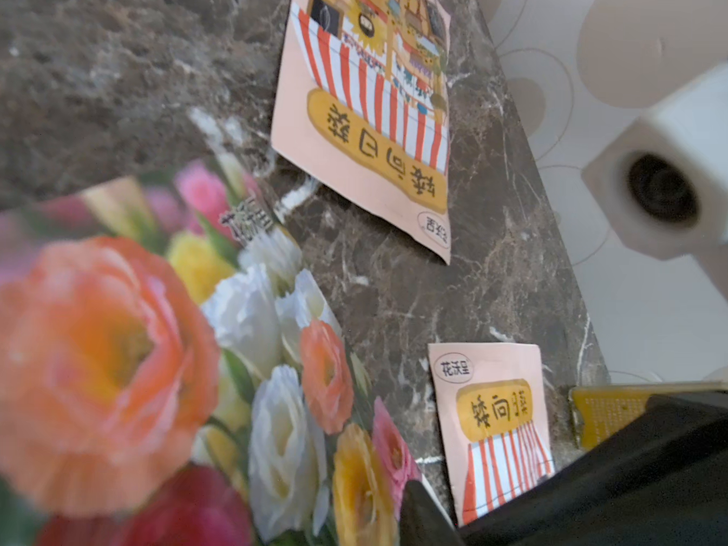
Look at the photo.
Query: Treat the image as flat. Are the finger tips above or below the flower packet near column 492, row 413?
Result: Below.
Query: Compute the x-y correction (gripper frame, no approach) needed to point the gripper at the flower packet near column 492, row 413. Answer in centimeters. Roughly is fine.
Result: Right 9 cm and down 5 cm.
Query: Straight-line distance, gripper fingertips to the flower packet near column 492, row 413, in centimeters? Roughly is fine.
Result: Roughly 13 cm.
